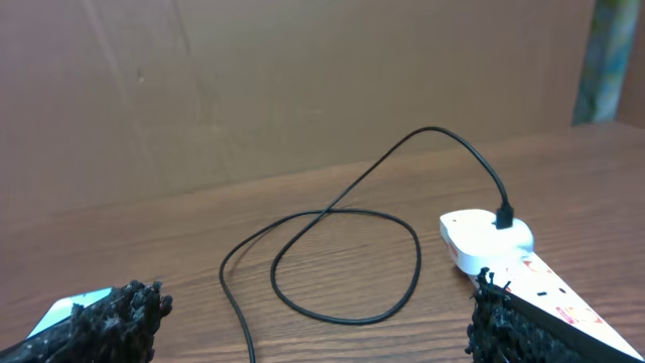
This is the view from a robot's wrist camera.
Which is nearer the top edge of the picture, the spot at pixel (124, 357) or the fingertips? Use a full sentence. The fingertips are nearer the top of the picture than the spot at pixel (124, 357).
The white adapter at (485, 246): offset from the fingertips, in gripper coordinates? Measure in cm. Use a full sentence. Using the gripper's own axes, the move from the fingertips to the white adapter at (485, 246) is 14.7 cm right, 10.3 cm down and 16.9 cm forward.
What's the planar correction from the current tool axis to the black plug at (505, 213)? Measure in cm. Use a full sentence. The in-plane displacement from the gripper axis to the black plug at (505, 213) amounts to 16.6 cm right and 7.7 cm down.
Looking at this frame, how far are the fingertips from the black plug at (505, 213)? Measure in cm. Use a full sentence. The black plug at (505, 213) lies roughly 25.8 cm from the fingertips.
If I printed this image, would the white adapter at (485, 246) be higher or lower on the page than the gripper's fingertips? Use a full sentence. In the image, the white adapter at (485, 246) appears higher than the gripper's fingertips.
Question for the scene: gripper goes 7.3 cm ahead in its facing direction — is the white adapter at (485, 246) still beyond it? yes
